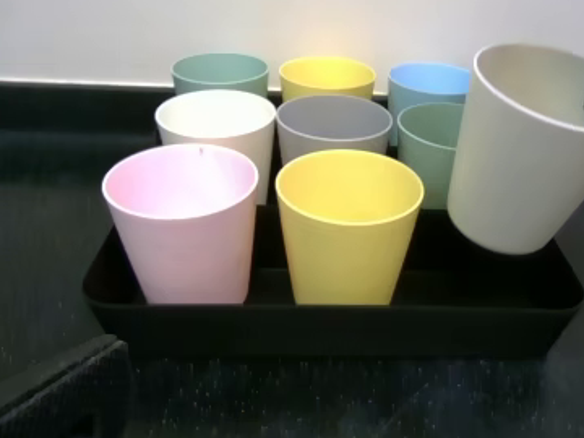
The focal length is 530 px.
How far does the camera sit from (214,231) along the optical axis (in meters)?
0.254

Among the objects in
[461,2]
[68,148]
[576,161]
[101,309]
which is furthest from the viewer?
[68,148]

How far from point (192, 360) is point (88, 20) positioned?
31.8cm

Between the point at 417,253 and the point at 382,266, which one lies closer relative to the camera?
the point at 382,266

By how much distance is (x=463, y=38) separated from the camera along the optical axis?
0.433 m

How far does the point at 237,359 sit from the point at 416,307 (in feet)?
0.330

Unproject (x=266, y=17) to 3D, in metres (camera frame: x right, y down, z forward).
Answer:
(-0.019, -0.169, 0.444)

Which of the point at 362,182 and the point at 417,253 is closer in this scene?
the point at 362,182

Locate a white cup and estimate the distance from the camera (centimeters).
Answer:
(536, 151), 20.3 centimeters

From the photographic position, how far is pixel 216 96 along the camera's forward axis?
1.201ft

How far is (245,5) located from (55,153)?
0.209 metres

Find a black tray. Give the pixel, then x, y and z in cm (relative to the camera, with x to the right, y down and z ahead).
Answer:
[331,322], at (2.1, 5.2, 26.7)

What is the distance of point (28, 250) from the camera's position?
1.217 ft

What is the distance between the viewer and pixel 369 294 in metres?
0.273

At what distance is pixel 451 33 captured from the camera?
0.431 metres

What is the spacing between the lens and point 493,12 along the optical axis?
0.421 m

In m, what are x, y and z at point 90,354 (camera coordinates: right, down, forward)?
(-0.033, 0.022, 0.091)

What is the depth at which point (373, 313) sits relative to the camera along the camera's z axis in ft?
0.856

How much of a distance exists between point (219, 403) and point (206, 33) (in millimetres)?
316
